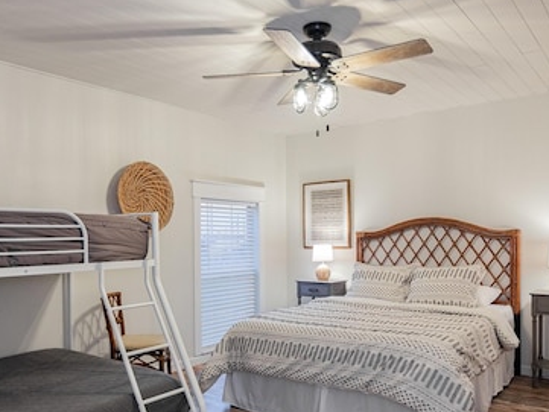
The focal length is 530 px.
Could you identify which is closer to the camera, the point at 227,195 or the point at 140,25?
the point at 140,25

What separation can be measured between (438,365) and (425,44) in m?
1.83

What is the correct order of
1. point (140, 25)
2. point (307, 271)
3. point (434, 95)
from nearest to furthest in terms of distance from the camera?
1. point (140, 25)
2. point (434, 95)
3. point (307, 271)

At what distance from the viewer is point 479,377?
3.81 metres

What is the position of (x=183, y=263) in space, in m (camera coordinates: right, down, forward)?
(-0.90, 0.57, 5.09)

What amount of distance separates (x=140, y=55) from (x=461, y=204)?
11.4ft

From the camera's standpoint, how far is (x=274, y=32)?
2.61 meters

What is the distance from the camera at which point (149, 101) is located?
482 centimetres

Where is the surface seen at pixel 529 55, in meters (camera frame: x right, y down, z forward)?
(1.79, -1.06, 3.86)

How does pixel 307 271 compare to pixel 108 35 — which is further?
pixel 307 271

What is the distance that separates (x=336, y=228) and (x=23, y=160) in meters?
3.54

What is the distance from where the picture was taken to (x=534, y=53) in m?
3.83

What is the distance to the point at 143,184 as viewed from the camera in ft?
15.2

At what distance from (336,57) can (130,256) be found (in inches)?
68.2

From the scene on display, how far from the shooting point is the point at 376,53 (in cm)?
298

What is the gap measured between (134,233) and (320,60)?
5.03 feet

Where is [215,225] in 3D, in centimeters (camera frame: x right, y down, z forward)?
(-64, 21, 558)

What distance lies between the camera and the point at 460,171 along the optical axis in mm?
5416

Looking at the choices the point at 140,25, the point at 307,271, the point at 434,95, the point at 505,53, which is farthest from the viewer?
the point at 307,271

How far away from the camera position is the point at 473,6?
2.98m

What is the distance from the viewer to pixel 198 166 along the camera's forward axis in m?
5.33

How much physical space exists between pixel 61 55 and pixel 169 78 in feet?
2.82
